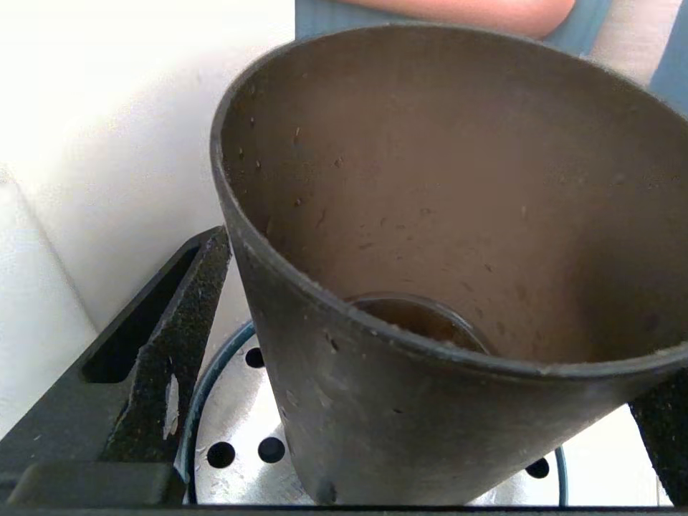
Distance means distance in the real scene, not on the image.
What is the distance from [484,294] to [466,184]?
0.043 meters

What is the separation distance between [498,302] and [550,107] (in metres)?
0.071

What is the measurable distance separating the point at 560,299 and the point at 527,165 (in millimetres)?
41

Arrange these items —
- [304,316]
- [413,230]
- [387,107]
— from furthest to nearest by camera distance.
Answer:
1. [413,230]
2. [387,107]
3. [304,316]

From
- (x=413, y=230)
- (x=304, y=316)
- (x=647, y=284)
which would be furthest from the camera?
(x=413, y=230)

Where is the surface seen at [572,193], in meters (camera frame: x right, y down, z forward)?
(0.064, -0.018, 0.128)

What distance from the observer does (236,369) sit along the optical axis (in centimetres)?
16.7

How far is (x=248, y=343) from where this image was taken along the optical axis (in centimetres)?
17.3

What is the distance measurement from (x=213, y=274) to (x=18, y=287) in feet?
0.234

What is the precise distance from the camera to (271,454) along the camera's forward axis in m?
0.149

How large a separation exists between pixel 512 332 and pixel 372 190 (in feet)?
0.229

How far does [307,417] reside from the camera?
0.101m

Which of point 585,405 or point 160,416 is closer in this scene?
point 585,405

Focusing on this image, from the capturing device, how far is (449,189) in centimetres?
15.4

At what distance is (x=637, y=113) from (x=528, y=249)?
6.9 centimetres

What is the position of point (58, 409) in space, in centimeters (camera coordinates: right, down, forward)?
(-5.8, 3.1, 9.6)

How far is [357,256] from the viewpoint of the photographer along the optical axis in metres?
0.173

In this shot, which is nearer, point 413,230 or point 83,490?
point 83,490

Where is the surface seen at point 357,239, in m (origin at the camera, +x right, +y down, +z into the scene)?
(0.005, -0.007, 0.167)

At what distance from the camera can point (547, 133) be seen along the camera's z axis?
4.98 inches

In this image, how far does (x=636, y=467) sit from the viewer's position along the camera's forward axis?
0.190 metres

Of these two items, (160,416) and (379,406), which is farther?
(160,416)

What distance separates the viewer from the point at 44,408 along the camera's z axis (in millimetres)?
96
